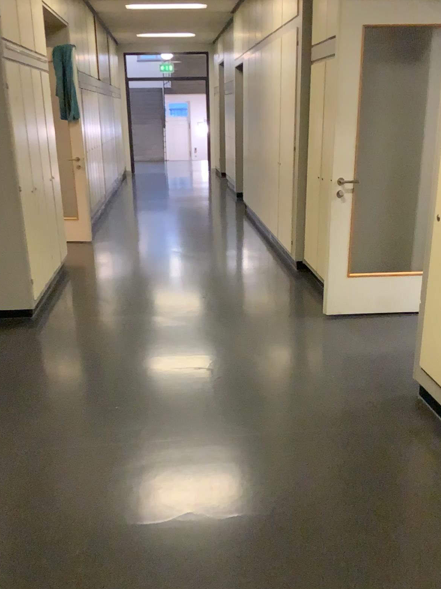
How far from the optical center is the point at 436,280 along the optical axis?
286cm

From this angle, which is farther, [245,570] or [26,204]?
[26,204]

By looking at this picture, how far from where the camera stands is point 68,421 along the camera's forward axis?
3.00 meters

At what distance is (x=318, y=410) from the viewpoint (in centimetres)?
306

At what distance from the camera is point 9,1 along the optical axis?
167 inches

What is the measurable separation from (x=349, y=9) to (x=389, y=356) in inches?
87.9

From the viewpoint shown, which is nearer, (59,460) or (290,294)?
(59,460)

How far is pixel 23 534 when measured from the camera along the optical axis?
219cm

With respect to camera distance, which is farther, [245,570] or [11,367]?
[11,367]

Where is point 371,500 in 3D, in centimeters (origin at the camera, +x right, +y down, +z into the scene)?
(60, 81, 234)

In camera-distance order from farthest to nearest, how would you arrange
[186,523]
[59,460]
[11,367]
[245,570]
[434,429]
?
[11,367]
[434,429]
[59,460]
[186,523]
[245,570]

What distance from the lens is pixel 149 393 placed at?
3294 millimetres

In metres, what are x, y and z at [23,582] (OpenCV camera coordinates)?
(-0.66, 0.96, 1.96)

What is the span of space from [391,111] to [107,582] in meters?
3.70

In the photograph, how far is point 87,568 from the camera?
79.5 inches

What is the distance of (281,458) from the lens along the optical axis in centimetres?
264

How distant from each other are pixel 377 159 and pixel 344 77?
0.68 meters

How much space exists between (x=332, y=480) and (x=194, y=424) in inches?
30.6

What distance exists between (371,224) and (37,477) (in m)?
3.07

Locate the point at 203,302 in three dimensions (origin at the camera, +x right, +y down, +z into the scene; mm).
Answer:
(-138, 70, 4749)

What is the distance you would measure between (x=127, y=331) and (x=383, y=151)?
2284 mm

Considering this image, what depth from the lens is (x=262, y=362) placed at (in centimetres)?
367

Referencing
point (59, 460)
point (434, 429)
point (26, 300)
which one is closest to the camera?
point (59, 460)
